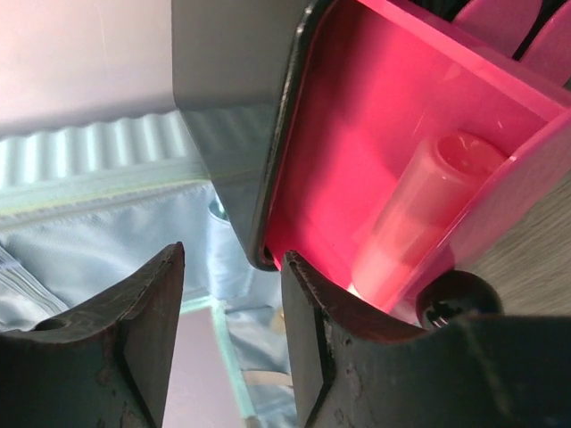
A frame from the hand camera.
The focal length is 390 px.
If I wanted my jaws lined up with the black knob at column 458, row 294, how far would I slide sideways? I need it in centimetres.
right 8.5 centimetres
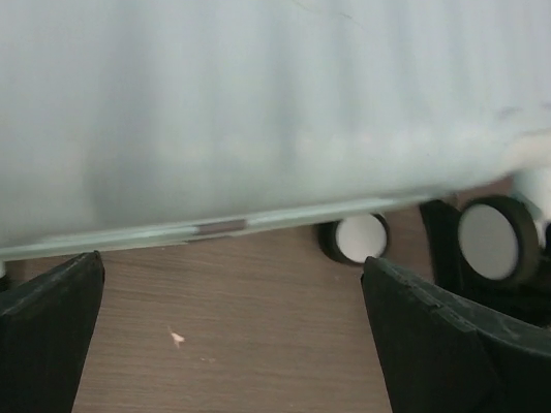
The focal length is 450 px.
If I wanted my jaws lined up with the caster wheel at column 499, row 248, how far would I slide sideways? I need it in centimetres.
right 15.8 centimetres
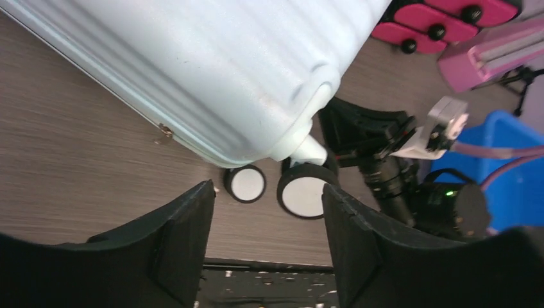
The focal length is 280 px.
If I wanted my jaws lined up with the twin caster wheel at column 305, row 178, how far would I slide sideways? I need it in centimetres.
right 3.0 centimetres
